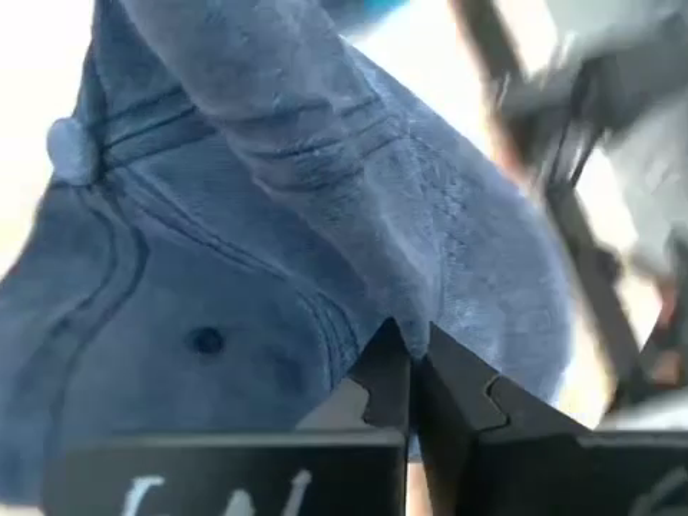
[INFO] excess range of pixel column 102, row 225 relative to pixel column 386, row 479: 10.1 centimeters
[INFO] excess range of pixel column 33, row 317 relative to pixel column 409, row 337: 4.9 centimeters
[INFO] pixel column 122, row 413 z distance from camera: 13.5 centimeters
[INFO] pixel column 121, row 347 camera depth: 13.7 centimeters
[INFO] viewer distance to pixel column 295, row 338: 13.4 centimeters
[INFO] pixel column 122, row 413 / pixel column 102, row 225 distance: 5.4 centimeters
[INFO] 3D distance between pixel column 295, row 338 and pixel column 409, row 337: 5.2 centimeters
